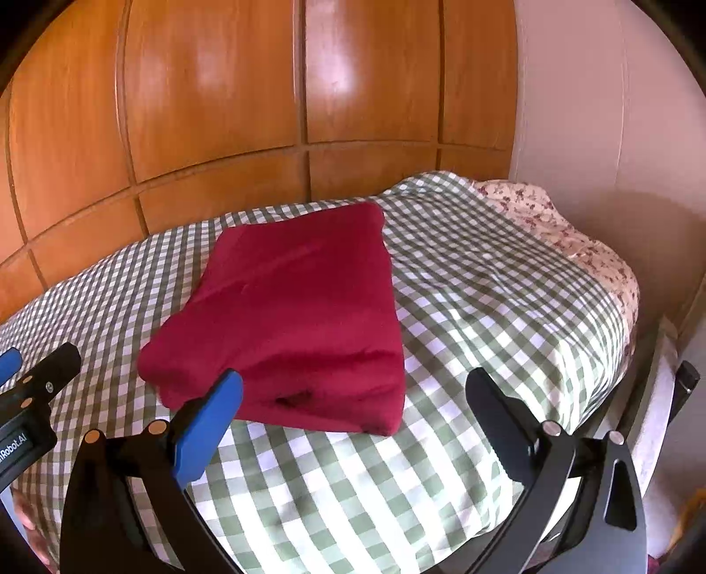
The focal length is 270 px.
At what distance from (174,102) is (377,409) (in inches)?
24.38

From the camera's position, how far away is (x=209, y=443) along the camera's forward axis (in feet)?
0.24

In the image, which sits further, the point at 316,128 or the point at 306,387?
the point at 316,128

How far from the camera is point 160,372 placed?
0.16 meters

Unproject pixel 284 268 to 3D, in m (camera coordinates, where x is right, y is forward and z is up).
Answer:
(-0.064, 0.253, 0.023)

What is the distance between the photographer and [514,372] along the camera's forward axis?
219 millimetres

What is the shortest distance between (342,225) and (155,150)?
457 mm

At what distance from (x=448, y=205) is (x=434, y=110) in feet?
0.98

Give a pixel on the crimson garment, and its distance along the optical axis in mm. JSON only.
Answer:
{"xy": [291, 322], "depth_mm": 198}

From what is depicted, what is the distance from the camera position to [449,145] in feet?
2.19

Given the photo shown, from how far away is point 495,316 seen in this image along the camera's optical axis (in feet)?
0.91

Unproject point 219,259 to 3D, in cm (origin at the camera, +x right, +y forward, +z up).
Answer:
(-15.0, 27.9, 3.8)

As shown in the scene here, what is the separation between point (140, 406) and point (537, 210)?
895 millimetres

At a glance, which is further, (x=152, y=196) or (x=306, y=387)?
(x=152, y=196)

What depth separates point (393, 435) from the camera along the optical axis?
0.18m

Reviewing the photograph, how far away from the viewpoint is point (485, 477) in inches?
5.75

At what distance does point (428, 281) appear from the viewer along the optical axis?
0.34m

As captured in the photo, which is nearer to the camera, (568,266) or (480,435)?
(480,435)
